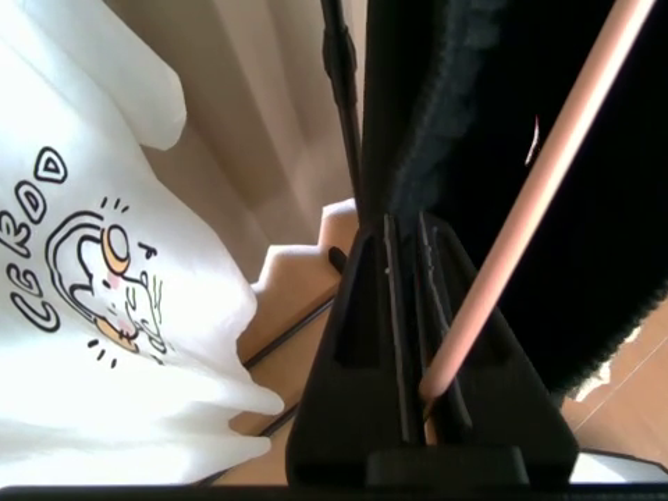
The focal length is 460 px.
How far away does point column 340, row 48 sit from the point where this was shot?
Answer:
0.443m
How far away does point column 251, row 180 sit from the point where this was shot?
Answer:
0.968m
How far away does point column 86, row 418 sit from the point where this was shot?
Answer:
0.419m
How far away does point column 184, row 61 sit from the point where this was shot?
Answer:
0.687m
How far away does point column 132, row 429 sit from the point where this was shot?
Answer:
0.480m
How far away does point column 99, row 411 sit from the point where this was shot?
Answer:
0.430m
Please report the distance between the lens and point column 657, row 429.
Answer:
0.979m
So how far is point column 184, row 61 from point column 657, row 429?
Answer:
1.214m
